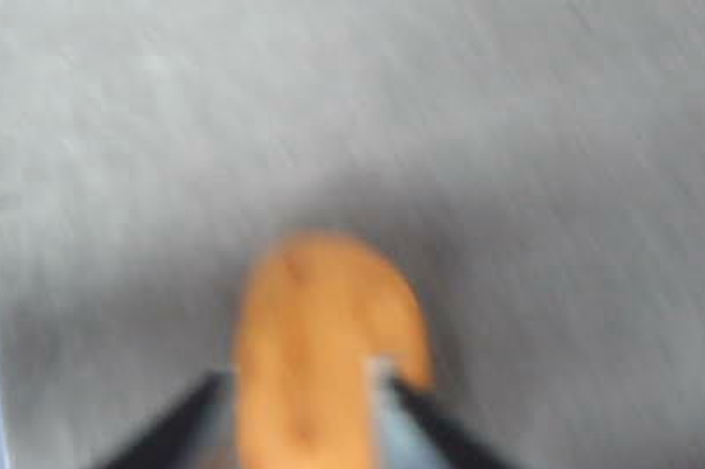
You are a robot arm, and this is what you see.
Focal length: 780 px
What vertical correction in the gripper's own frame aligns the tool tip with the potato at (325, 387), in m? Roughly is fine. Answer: You'd move 0.05 m down.
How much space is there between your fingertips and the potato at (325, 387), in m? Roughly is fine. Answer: Around 0.09 m, I'd say.
